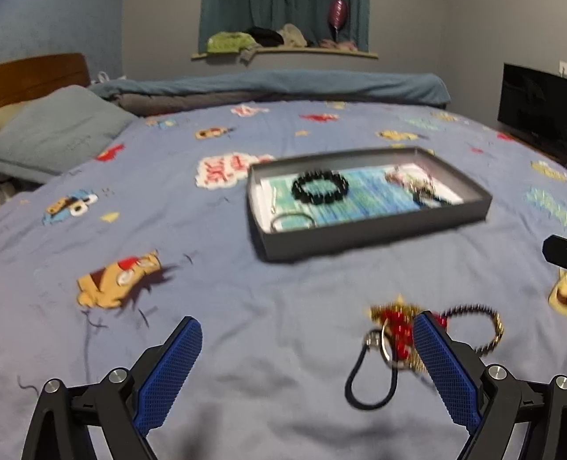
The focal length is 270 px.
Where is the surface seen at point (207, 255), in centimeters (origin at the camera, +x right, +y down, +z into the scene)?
(-7.7, 2.5, 26.8)

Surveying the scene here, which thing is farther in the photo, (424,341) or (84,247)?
(84,247)

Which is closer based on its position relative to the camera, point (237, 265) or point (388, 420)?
point (388, 420)

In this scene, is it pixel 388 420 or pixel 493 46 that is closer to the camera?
pixel 388 420

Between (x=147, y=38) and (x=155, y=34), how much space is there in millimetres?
81

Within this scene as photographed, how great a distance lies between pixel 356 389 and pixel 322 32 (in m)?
3.14

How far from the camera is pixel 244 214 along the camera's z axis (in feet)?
1.09

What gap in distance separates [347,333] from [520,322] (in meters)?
0.16

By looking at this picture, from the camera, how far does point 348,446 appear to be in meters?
0.12

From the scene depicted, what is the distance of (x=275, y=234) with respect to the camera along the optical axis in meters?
0.24

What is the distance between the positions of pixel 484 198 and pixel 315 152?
0.33 meters

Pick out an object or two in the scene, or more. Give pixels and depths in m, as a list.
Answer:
- tray (370, 233): 0.261 m
- bedspread (263, 296): 0.212 m

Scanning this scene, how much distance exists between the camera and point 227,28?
79.61 inches

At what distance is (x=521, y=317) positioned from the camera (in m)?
0.16

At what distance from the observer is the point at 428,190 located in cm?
35.6

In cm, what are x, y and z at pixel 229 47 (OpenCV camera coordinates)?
(-47.7, -149.0, 182.8)

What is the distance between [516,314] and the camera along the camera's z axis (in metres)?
0.16

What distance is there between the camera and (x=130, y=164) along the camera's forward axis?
514mm
